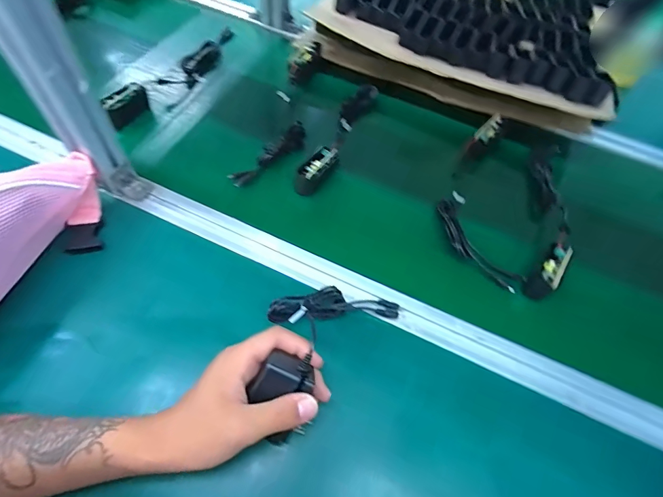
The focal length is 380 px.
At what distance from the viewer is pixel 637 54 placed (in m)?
0.712

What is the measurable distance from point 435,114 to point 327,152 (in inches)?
9.79

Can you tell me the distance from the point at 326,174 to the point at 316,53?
0.264 meters

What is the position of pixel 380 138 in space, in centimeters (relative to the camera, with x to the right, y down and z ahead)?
(9.1, -20.3, 69.5)

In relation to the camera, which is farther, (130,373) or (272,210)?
(272,210)

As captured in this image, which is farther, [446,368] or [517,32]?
[517,32]

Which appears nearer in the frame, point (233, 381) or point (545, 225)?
point (233, 381)

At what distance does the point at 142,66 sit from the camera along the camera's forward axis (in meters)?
0.617

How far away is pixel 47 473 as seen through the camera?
27.6cm

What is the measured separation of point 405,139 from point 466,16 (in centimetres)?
23.4

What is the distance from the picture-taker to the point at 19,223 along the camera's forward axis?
0.362 metres

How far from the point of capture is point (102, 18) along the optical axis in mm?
731

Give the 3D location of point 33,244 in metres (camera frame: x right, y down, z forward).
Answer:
(-0.313, -0.005, 0.394)

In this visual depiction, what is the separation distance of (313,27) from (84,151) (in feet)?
1.582

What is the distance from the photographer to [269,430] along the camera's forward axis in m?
0.286

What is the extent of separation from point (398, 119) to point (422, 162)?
0.288 feet

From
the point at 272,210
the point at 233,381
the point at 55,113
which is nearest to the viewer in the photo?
the point at 233,381

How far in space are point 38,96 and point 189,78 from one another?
0.289m

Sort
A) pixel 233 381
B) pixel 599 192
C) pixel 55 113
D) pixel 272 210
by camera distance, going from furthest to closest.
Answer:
1. pixel 599 192
2. pixel 272 210
3. pixel 55 113
4. pixel 233 381

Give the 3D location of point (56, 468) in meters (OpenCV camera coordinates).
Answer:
(-0.203, 0.163, 0.277)

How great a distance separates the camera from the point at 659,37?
0.686m

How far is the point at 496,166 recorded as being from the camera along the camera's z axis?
0.597m

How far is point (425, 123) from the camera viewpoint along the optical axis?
657 mm
